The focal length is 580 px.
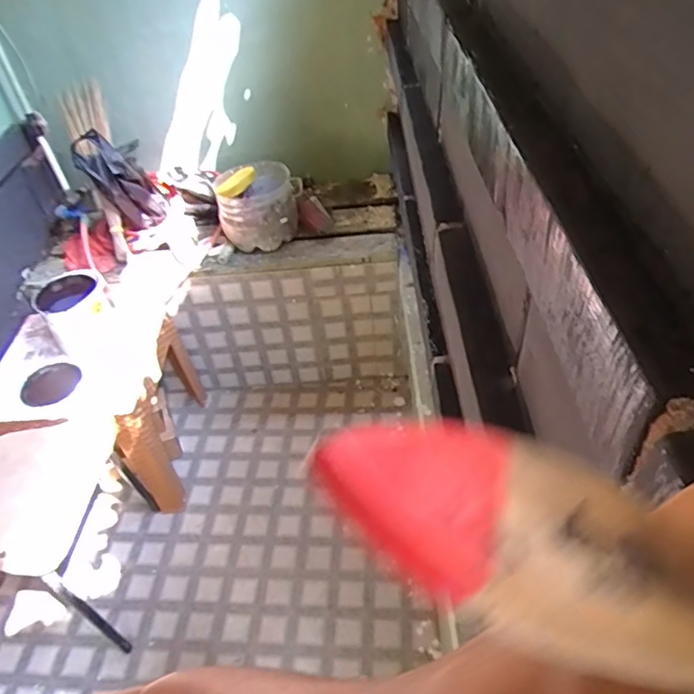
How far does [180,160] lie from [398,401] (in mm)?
1095

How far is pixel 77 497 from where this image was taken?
51.90 inches

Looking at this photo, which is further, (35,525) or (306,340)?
(306,340)

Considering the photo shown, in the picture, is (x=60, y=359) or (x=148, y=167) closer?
(x=60, y=359)

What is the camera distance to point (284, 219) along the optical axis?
187.5 cm

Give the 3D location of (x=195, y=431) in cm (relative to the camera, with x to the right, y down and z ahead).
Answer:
(-52.6, 29.3, 201.0)

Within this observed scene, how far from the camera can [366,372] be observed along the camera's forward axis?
2087mm

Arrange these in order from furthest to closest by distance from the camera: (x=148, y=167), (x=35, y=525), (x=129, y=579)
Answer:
(x=148, y=167) → (x=129, y=579) → (x=35, y=525)

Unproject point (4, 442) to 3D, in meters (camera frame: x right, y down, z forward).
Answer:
(-0.830, 0.231, 1.401)

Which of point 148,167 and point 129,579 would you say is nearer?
point 129,579

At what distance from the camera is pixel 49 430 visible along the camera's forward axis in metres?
1.43

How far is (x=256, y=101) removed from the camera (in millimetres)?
1858

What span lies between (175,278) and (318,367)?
1.897 ft

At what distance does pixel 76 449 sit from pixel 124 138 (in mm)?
1058

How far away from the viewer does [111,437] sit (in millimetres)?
1450

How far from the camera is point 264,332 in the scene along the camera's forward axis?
1928mm

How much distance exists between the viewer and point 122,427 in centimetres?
150.1

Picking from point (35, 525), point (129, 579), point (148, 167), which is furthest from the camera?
point (148, 167)

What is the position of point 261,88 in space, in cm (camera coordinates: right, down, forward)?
(-26.8, -81.3, 182.1)

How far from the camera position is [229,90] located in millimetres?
1717

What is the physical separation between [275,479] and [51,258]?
3.241ft

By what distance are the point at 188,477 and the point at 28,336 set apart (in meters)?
0.64

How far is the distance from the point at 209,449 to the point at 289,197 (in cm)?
87.4
